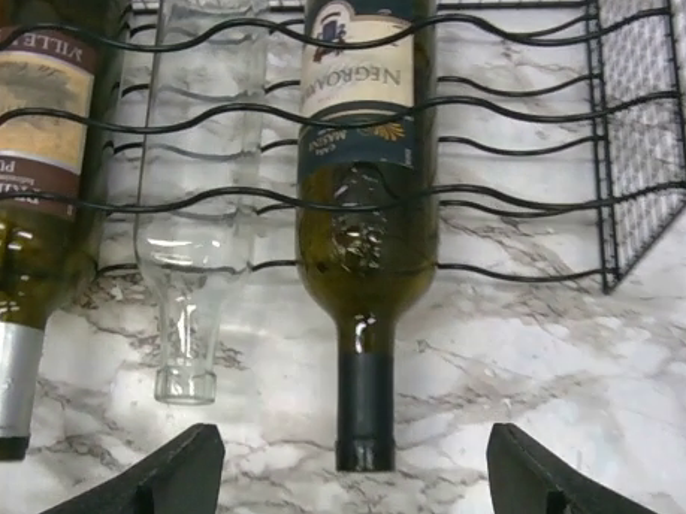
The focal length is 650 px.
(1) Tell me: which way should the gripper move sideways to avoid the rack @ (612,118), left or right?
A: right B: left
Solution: B
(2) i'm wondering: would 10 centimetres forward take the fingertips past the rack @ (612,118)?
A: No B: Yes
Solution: A
